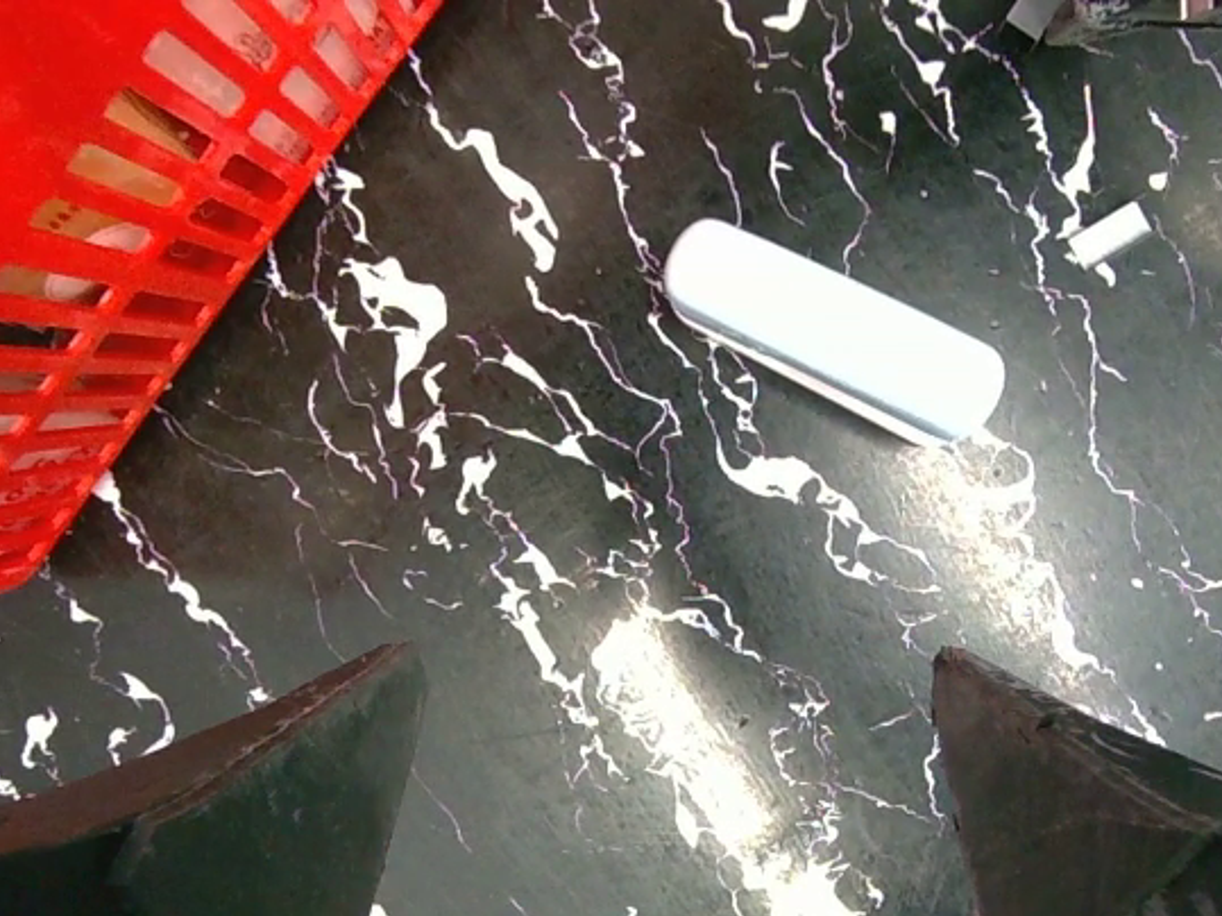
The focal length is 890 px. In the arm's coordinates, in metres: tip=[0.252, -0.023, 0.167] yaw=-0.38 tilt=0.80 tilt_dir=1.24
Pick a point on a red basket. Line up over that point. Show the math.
Red basket: pixel (143, 141)
Where the gripper would land: (699, 579)
Error right in the picture ≈ -0.131 m
Error up in the picture ≈ 0.110 m
Picture right, in the arm's axes = (cos(yaw), sin(yaw)) = (cos(-0.38), sin(-0.38)) = (0.929, -0.371)
Picture up, in the arm's axes = (-sin(yaw), cos(yaw)) = (0.371, 0.929)
Move = error right × picture right + error up × picture up = -0.131 × (0.929, -0.371) + 0.110 × (0.371, 0.929) = (-0.081, 0.151) m
Goal = tip + move = (0.252, -0.023) + (-0.081, 0.151) = (0.171, 0.128) m
Distance to move = √((-0.081)² + 0.151²) = 0.171 m
Lined up to begin with (within 0.02 m)? 0.171 ≥ 0.02, so no
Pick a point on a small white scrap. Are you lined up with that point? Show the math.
Small white scrap: pixel (1121, 227)
Where the gripper would land: (699, 579)
Error right in the picture ≈ 0.137 m
Error up in the picture ≈ 0.120 m
Picture right, in the arm's axes = (cos(yaw), sin(yaw)) = (cos(-0.38), sin(-0.38)) = (0.929, -0.371)
Picture up, in the arm's axes = (-sin(yaw), cos(yaw)) = (0.371, 0.929)
Move = error right × picture right + error up × picture up = 0.137 × (0.929, -0.371) + 0.120 × (0.371, 0.929) = (0.172, 0.061) m
Goal = tip + move = (0.252, -0.023) + (0.172, 0.061) = (0.424, 0.038) m
Distance to move = √(0.172² + 0.061²) = 0.182 m
Lined up (within 0.02 m)? 0.182 ≥ 0.02, so no
